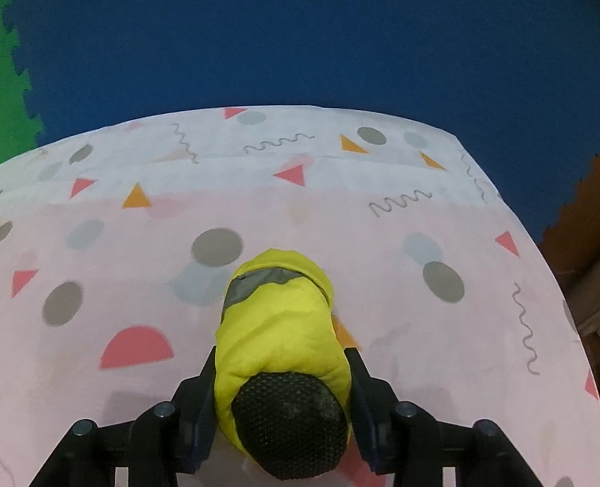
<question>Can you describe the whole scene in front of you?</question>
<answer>Your black gripper fingers are on either side of a bundled yellow item with a grey band and a dark mesh-like end. It is over a pale pink and white surface printed with triangles, ovals and squiggles. Beyond that are a large blue area, some green at the left and something brown at the right.</answer>
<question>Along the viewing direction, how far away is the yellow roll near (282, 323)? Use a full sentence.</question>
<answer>The distance between the lens and the yellow roll near (282, 323) is 0.089 m.</answer>
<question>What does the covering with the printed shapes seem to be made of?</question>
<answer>Fabric, or something cloth-like</answer>
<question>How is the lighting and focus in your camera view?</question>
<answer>The light is rather dim and flat, and the image is slightly soft, but the main shapes are still easy to make out.</answer>
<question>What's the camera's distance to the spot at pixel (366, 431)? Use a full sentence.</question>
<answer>The spot at pixel (366, 431) appears at a camera distance of 0.070 m.</answer>
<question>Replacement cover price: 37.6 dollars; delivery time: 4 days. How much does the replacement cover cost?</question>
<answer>37.6 dollars</answer>
